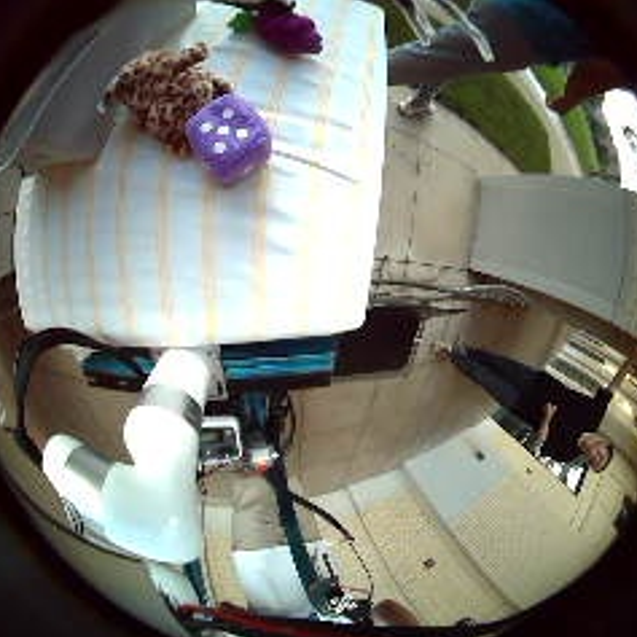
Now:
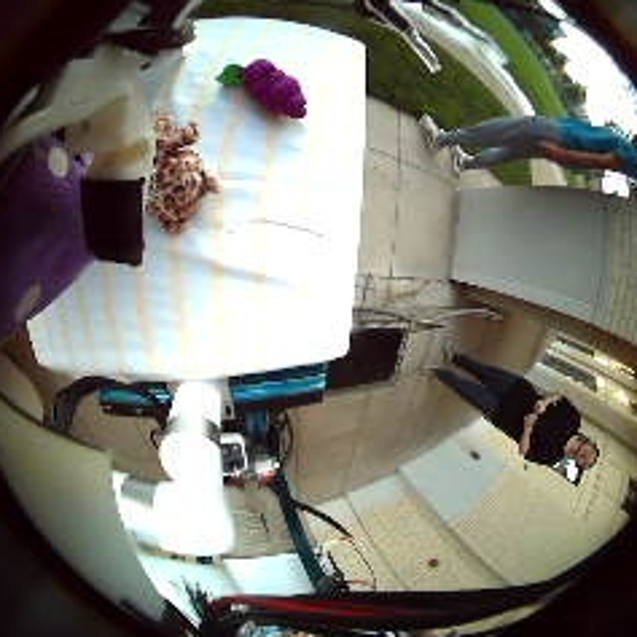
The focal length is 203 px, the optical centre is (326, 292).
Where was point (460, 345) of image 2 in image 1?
[477, 337]
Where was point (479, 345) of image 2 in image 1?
[496, 338]
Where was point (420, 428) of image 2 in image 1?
[427, 423]
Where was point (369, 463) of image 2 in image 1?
[373, 456]
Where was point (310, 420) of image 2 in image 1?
[314, 406]
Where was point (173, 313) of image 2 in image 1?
[157, 259]
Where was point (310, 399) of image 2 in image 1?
[316, 382]
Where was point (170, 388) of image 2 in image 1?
[153, 356]
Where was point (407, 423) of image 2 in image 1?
[414, 417]
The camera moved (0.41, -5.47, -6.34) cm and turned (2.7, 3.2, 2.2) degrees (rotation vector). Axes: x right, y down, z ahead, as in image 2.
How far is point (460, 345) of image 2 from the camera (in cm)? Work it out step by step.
Same point in image 1: (477, 337)
Lens distortion: too large to triangulate
Estimated depth ≈ 184.6 cm
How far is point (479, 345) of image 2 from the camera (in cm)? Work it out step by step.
Same point in image 1: (496, 338)
Lens distortion: too large to triangulate
Estimated depth ≈ 203.4 cm
